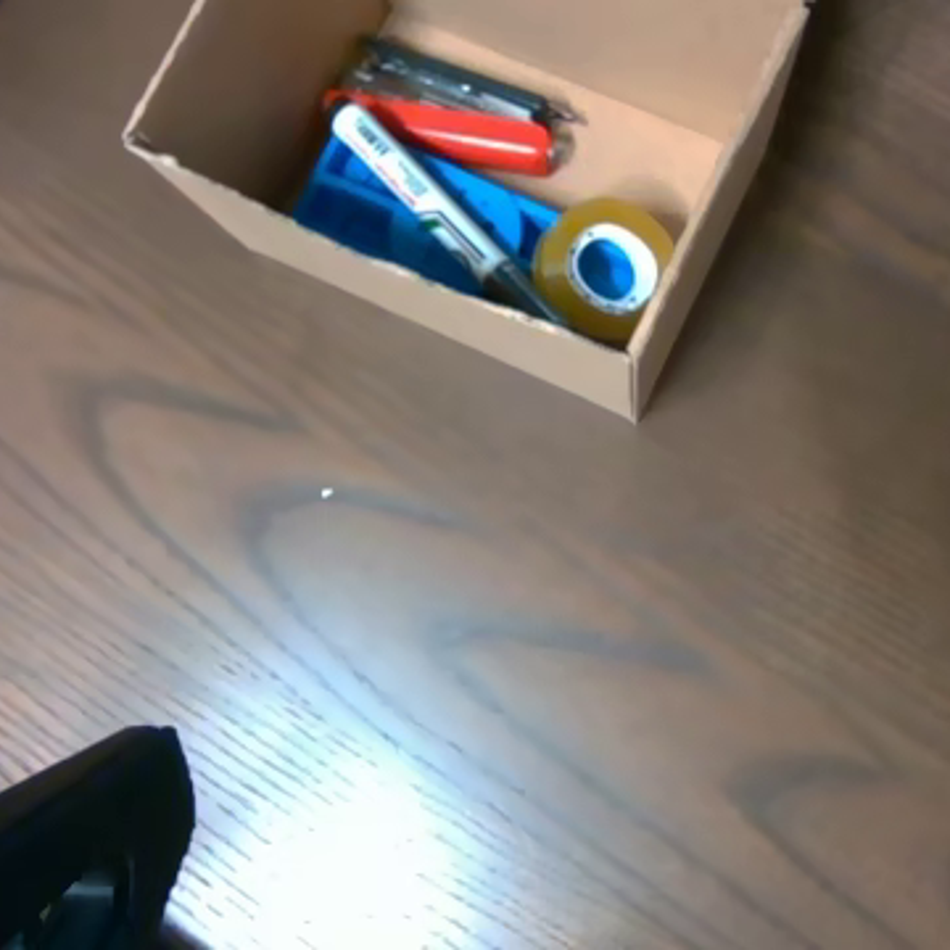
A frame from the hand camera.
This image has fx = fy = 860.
| TCP correction for the box at (661, 67) | Right by 3.0 cm / up by 7.7 cm. |
| TCP aim correction toward the tape roll | Right by 0.7 cm / up by 1.0 cm. |
| forward reach from the gripper tips to the tape roll | 27.0 cm. |
| forward gap from the gripper tips along the approach axis to the box at (661, 67) | 30.8 cm. |
